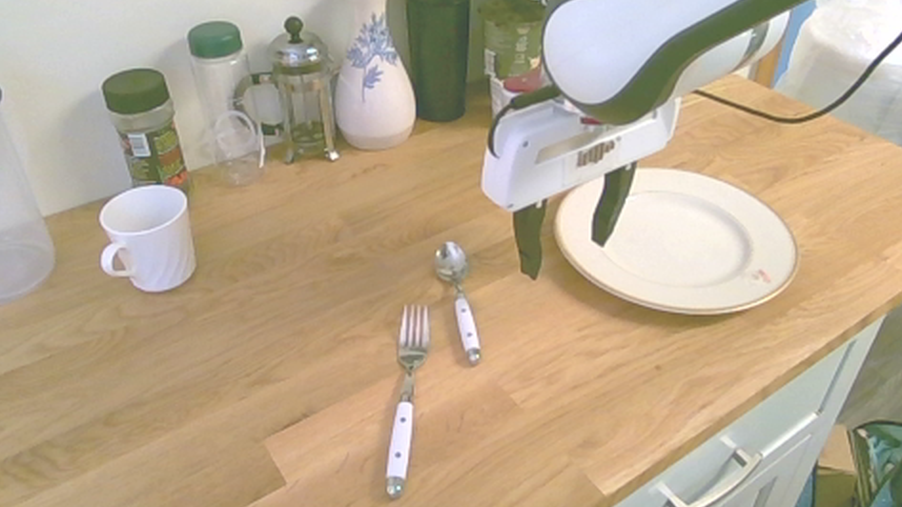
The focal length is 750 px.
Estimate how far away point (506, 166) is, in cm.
58.6
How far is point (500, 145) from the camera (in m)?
0.587
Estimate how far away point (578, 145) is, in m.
0.623
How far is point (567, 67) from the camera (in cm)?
45.1
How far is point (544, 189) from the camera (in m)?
0.624
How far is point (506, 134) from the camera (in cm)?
58.2
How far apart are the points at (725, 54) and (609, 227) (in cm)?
28.3
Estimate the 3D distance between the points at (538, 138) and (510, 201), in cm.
5.6
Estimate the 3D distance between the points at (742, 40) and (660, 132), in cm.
21.3
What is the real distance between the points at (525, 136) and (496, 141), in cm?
2.3
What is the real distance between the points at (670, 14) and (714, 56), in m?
0.066
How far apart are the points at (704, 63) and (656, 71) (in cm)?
4.6
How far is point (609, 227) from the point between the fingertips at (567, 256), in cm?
4.8
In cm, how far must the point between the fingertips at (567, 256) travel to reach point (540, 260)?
5.1
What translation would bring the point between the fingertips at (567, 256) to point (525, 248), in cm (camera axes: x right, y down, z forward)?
-4.5, -0.9, -4.1
